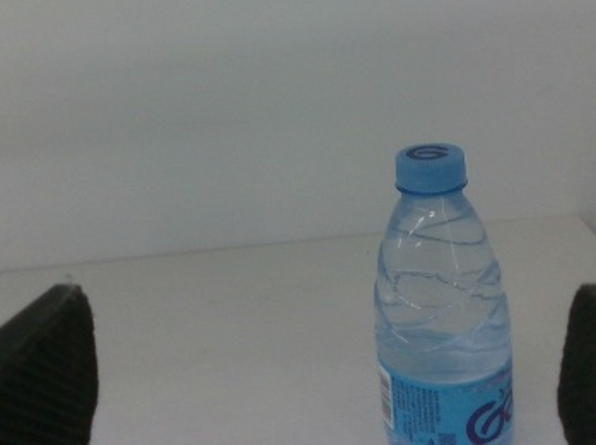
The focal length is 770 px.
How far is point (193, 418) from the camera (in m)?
0.453
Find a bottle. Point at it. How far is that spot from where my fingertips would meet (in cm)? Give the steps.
Where the fingertips would meet: pixel (324, 349), depth ~ 11.9 cm
Bottle: pixel (443, 302), depth ~ 35.1 cm
Forward = object depth - fingertip depth = 35.1 - 11.9 = 23.2 cm
Right of the fingertips ~ 6.8 cm
Down from the fingertips ~ 4.1 cm
Distance = sqrt(forward**2 + right**2 + down**2) = sqrt(23.2**2 + 6.8**2 + 4.1**2) = 24.5 cm
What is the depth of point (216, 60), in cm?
62.0
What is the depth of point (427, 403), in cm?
36.3
